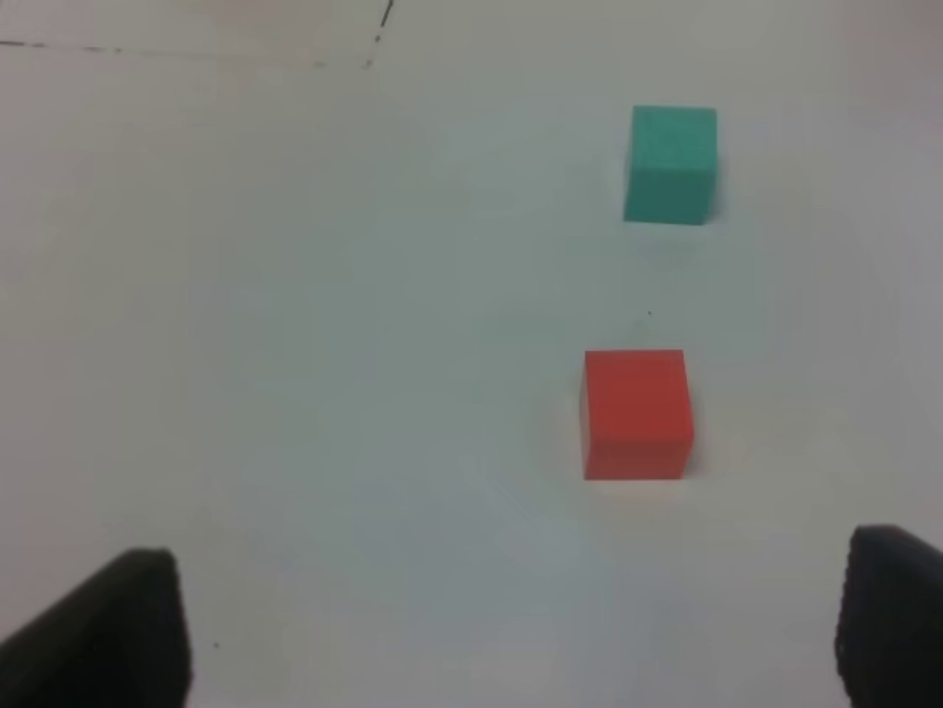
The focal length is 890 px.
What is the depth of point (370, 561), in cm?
36.3
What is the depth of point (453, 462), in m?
0.388
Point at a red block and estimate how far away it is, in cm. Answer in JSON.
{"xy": [637, 424], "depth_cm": 35.5}
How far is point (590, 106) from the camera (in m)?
0.518
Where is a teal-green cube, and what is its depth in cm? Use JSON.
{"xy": [672, 154], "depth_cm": 43.3}
